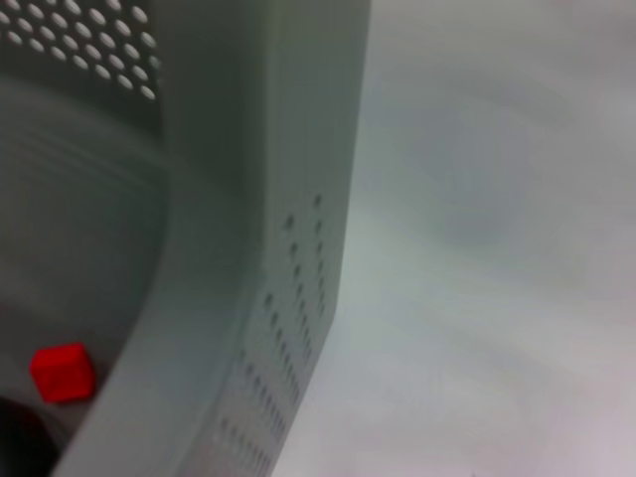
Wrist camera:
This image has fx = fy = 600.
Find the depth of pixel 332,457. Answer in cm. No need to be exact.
It's roughly 20 cm from the lens.
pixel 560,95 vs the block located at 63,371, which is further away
Looks like pixel 560,95.
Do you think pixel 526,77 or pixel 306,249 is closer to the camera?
Pixel 306,249 is closer to the camera.
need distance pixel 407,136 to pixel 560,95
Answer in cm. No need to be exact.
Estimated: 7 cm.
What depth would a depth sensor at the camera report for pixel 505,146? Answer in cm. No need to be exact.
It's about 24 cm away.
